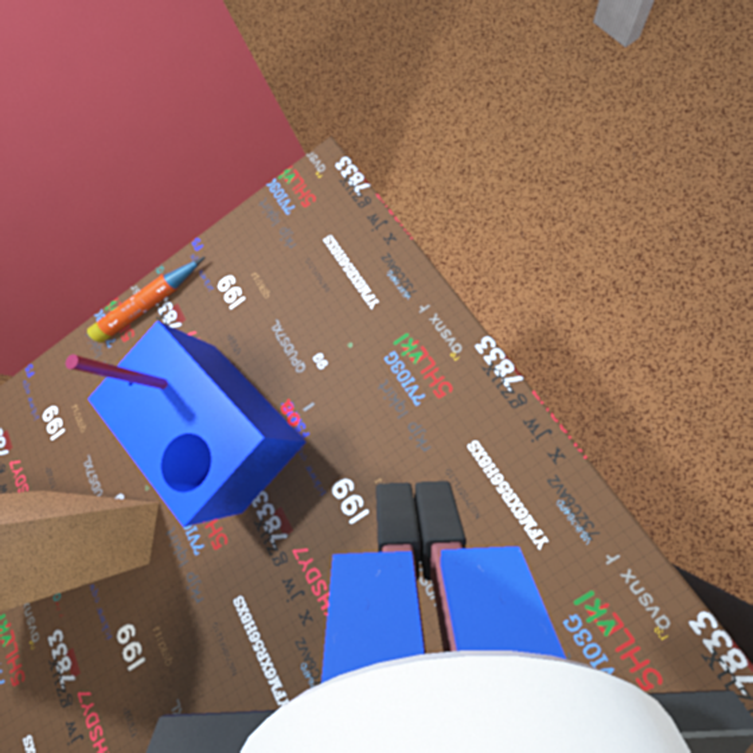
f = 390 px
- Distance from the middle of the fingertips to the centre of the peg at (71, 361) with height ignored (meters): 0.191 m
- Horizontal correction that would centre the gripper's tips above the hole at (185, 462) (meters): 0.158 m
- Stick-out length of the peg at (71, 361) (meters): 0.063 m
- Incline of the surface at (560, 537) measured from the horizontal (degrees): 0°
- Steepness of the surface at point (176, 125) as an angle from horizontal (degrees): 90°
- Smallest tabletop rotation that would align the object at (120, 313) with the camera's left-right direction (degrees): 31°
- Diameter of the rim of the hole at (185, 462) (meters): 0.037 m
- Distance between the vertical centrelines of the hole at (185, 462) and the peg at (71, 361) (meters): 0.056 m
